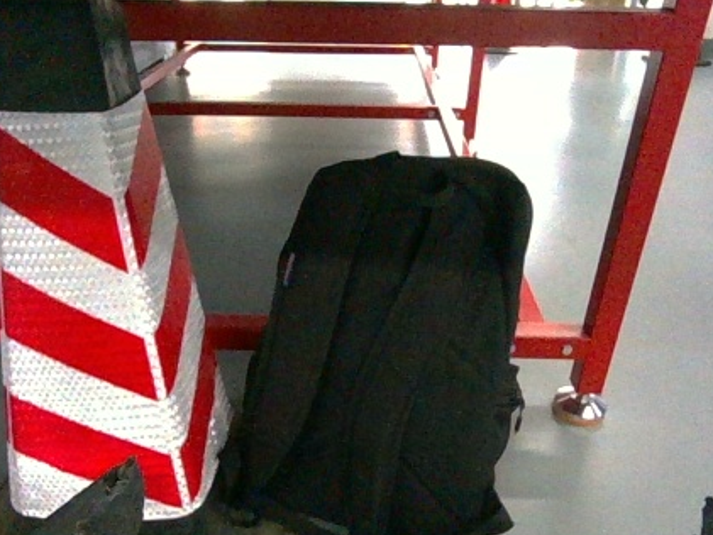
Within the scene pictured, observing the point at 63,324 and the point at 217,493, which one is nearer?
the point at 63,324

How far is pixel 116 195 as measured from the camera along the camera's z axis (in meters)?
0.57

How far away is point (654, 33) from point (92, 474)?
2.497ft

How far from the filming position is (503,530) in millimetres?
732

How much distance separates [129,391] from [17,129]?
0.25 metres

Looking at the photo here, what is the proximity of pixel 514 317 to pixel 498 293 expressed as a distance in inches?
1.28

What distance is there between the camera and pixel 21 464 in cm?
65.5

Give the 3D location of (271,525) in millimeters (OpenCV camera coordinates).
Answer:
(-100, 302, 763)

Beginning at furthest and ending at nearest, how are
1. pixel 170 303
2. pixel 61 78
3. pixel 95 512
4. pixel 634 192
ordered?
1. pixel 634 192
2. pixel 170 303
3. pixel 61 78
4. pixel 95 512

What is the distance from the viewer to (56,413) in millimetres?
635

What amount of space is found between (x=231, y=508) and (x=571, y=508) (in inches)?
16.86

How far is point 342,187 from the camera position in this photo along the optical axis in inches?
27.94

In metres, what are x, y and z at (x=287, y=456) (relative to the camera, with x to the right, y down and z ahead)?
(-0.079, 0.212, 0.741)

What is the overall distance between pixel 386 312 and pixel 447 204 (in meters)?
0.13

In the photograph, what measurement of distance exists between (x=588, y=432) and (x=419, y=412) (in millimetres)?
401

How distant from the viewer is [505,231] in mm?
739

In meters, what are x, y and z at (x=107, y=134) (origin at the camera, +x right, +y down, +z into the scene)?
(-0.204, -0.108, 0.556)

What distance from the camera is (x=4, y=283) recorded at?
0.59 m

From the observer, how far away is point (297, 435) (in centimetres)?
72.9

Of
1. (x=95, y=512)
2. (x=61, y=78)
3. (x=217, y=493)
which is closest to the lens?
(x=95, y=512)

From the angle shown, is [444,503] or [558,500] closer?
[444,503]

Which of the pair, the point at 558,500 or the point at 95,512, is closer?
the point at 95,512

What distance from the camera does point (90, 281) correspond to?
58.9 cm
